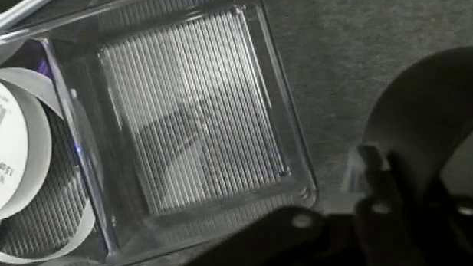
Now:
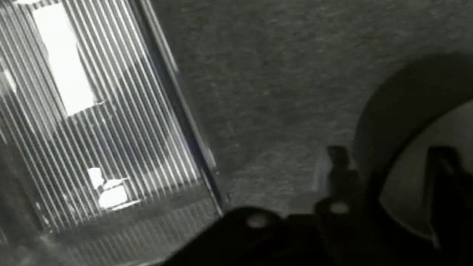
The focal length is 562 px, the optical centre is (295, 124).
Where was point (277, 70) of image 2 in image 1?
[342, 99]
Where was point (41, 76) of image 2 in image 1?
[169, 90]
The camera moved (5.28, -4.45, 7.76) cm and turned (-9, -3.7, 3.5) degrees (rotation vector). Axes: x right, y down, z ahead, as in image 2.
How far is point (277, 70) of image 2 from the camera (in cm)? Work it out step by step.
Match in image 1: (342, 99)
Lens distortion: small
Without the rotation = (342, 99) rotated by (9, 3.7, -3.5) degrees = (376, 5)
Disparity in x = 376 - 277 = 99 px
Pixels from centre = 376 - 295 = 81 px
Depth = (focal length × move right - pixels from centre × move ahead) / disparity = (562 × 5.28 - 81 × 7.76) / 99 = (2967.36 - 628.56) / 99 = 2338.8 / 99 = 23.6 cm
